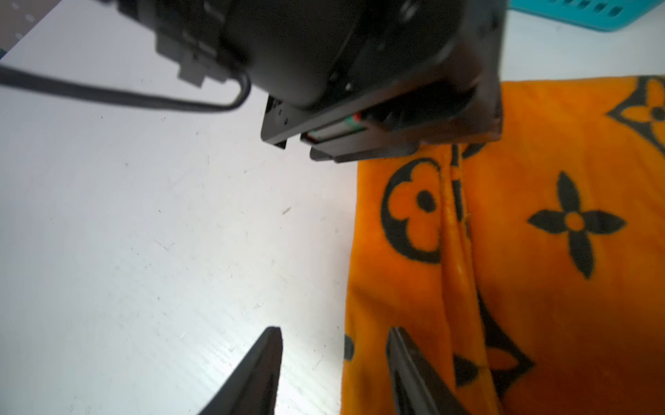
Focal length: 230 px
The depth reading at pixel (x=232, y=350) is 16.3 cm.
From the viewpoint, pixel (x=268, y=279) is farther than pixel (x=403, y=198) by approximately 3.8 cm.
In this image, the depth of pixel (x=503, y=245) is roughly 14.6 cm.
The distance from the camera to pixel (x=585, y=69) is 19.2 cm.
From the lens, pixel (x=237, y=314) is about 16.9 cm away.
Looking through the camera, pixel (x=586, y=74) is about 19.0 cm away.
